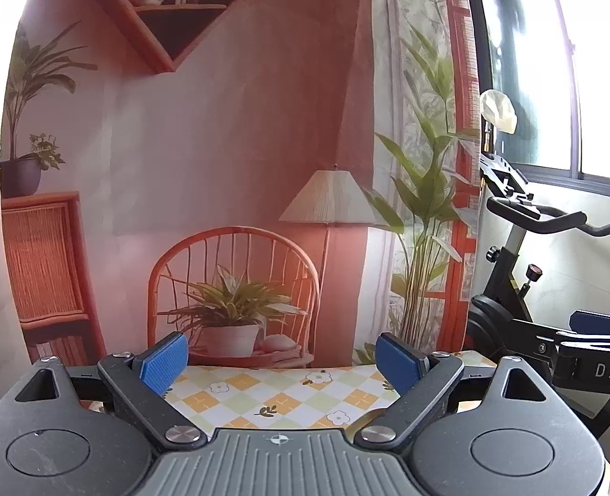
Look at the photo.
Between the tabletop located at (287, 395) and the surface at (150, 164), how far is it? (Unit: m) Just the number.
Answer: 0.551
Between the surface at (535, 90) and the surface at (251, 375), how far is it? (Unit: m) Just the number.
Answer: 1.680
Between the surface at (315, 218) and the surface at (49, 272), how far is it? (Unit: m) Just the number.
Answer: 0.630
Between the surface at (479, 278) and the surface at (108, 86), how far is it? (Unit: m) Just the number.
Answer: 1.250
